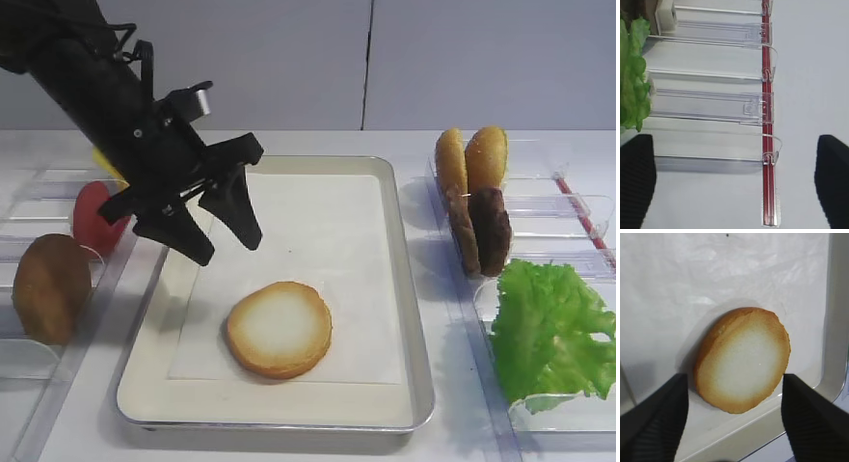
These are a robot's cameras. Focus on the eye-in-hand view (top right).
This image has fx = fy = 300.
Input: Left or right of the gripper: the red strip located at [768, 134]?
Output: right
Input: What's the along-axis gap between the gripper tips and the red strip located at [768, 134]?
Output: 167 millimeters
